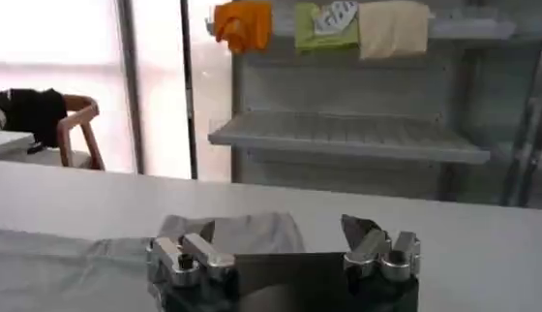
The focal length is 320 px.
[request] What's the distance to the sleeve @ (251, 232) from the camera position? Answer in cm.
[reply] The depth is 42.4 centimetres.
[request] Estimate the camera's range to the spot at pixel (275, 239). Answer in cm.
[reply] The spot at pixel (275, 239) sits about 40.8 centimetres away.
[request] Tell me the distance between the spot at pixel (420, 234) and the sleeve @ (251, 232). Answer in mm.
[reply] That's roughly 226 millimetres.
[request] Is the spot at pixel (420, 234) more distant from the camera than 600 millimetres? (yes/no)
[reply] no
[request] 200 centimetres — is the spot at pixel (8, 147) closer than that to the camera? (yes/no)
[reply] yes
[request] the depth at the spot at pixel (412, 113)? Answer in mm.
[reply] It's roughly 1337 millimetres from the lens.
